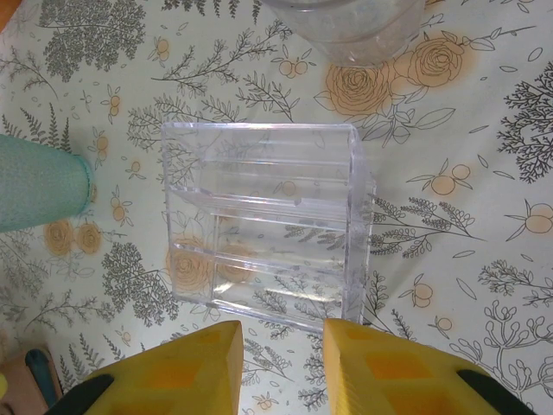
| TCP lateral offset to the teal cup near (38, 185) (cm; count right as positive) | -17.3 |
| end effector to the teal cup near (38, 185) axial (cm) | 15.6 |
